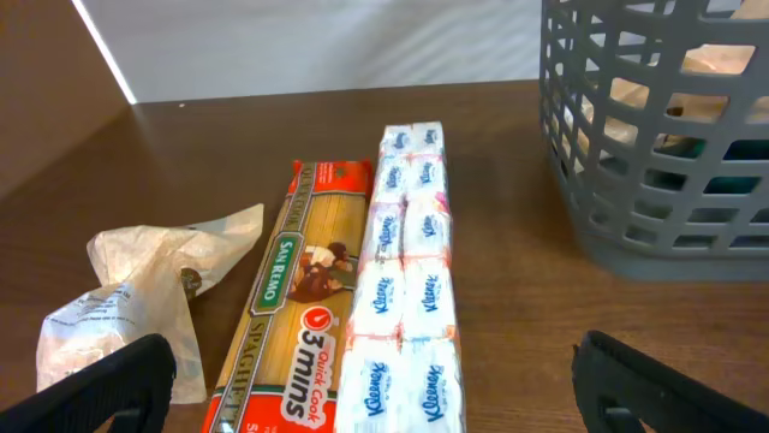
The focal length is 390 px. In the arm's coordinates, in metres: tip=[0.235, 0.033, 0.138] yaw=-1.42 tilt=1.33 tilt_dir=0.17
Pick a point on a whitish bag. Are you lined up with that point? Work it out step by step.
Whitish bag: at (159, 265)
Where the gripper would land if lowered vertically: below the image
Offset right in the image ≈ -0.174 m
Offset up in the image ≈ 0.141 m
Image right, in the arm's axes = (cos(yaw), sin(yaw)) = (cos(-1.42), sin(-1.42)) = (0.150, -0.989)
Image up, in the arm's axes = (-sin(yaw), cos(yaw)) = (0.989, 0.150)
Move = offset right · image right + offset up · image up = -0.174 · (0.150, -0.989) + 0.141 · (0.989, 0.150) = (0.113, 0.193) m
Goal = tip + move = (0.235, 0.033) + (0.113, 0.193) = (0.348, 0.226) m
Distance to move = √(0.113² + 0.193²) = 0.224 m
Lined up (within 0.02 m)? 0.224 ≥ 0.02, so no
